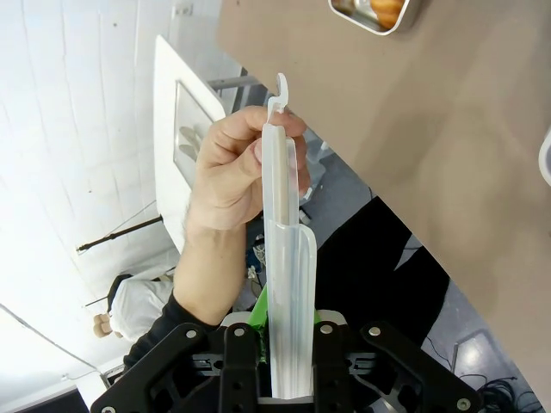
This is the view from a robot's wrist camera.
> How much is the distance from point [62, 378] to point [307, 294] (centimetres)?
632 cm
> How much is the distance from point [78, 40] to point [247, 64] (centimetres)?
128 cm
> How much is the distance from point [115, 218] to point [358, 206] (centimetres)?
202 cm
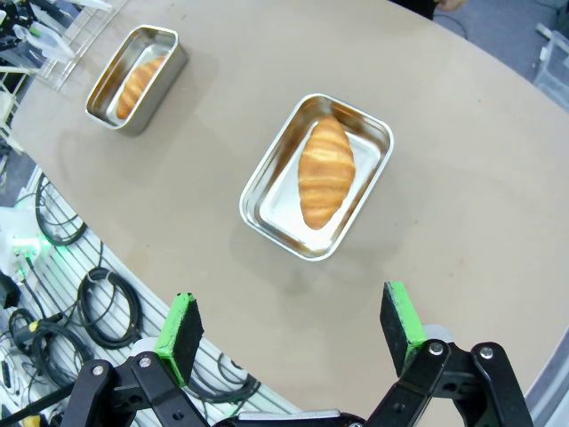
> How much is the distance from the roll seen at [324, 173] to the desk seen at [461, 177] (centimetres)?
19 cm
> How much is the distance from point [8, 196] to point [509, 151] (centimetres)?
273 cm
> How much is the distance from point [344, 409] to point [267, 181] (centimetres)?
33 cm
